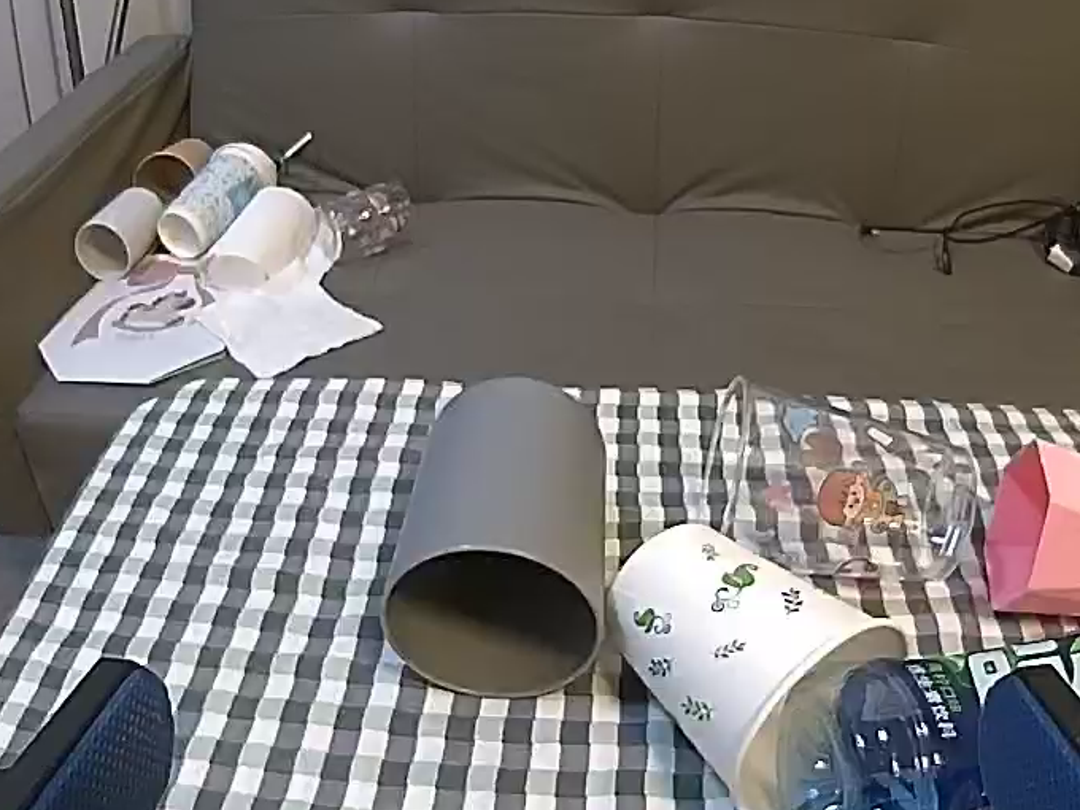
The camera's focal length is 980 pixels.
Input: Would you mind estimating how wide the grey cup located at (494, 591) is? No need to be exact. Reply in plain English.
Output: In reality, the grey cup located at (494, 591) is 65 millimetres wide.
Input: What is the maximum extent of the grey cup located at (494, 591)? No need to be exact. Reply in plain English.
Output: The maximum extent of the grey cup located at (494, 591) is roughly 113 millimetres.
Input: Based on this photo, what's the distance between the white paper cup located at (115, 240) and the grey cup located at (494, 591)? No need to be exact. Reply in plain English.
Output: The estimated distance from the grey cup located at (494, 591) to the white paper cup located at (115, 240) is 806 millimetres.
